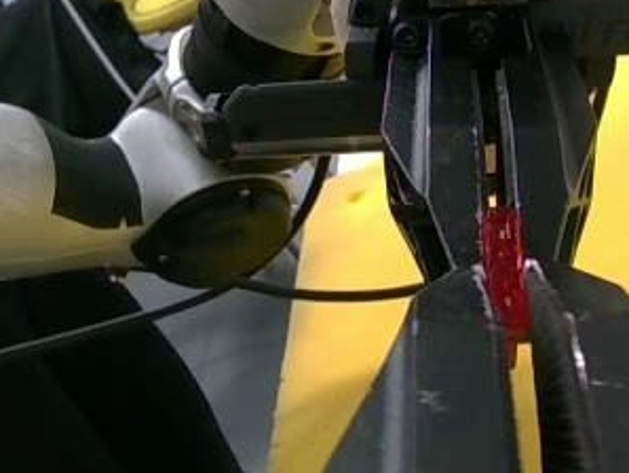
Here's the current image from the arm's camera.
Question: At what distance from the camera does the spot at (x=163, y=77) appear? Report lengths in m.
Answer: Roughly 0.349 m

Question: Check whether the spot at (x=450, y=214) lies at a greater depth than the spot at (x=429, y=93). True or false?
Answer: False

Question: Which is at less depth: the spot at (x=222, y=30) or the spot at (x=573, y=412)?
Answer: The spot at (x=573, y=412)

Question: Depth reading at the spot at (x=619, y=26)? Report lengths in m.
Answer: Roughly 0.156 m

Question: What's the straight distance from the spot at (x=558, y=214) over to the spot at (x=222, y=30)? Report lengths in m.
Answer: Roughly 0.213 m

